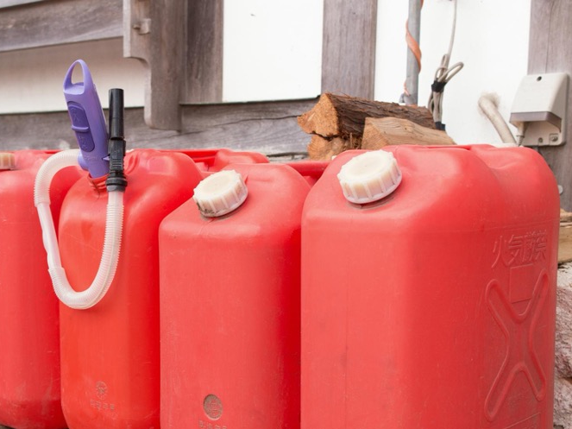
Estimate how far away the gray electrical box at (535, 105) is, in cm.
203.7
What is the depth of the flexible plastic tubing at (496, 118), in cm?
212.3
